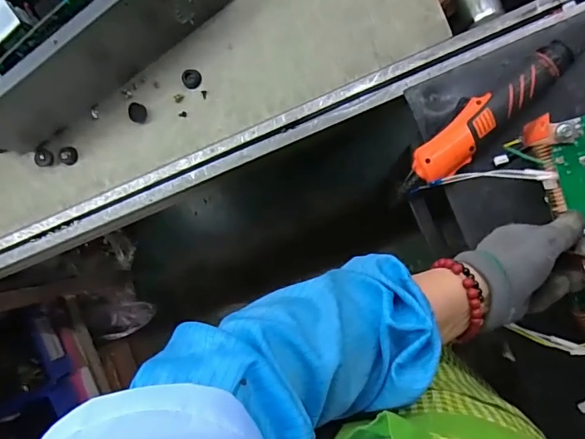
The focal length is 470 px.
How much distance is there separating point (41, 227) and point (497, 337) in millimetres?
639

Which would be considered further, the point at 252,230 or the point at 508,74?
the point at 252,230

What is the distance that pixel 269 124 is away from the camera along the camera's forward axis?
61.3 centimetres

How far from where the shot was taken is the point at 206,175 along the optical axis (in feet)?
2.063

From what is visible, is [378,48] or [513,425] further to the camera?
[378,48]

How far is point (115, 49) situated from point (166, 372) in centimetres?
52.2

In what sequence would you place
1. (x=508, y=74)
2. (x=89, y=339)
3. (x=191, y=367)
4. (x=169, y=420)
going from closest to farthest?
1. (x=169, y=420)
2. (x=191, y=367)
3. (x=508, y=74)
4. (x=89, y=339)

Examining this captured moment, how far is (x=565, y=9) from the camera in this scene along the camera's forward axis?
22.37 inches

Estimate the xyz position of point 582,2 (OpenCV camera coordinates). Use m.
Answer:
(0.340, -0.254, 0.564)

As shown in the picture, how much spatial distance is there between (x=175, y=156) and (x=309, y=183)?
69.3 centimetres

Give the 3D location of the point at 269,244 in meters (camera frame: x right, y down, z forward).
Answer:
(-0.071, 0.075, 1.428)

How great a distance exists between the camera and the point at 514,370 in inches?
23.03

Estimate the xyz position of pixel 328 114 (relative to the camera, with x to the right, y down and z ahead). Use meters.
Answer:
(0.046, -0.134, 0.610)

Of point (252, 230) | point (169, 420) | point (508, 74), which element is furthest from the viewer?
point (252, 230)

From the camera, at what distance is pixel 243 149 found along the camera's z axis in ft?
2.050

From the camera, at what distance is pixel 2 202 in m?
0.696

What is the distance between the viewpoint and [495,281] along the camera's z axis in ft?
1.217

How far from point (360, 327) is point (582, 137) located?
0.920ft

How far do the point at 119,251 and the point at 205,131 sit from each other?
32.70 inches

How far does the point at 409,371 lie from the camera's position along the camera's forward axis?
31.6 cm

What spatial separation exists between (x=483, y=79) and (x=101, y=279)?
120.8 centimetres

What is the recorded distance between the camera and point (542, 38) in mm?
541

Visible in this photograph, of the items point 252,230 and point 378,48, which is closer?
point 378,48
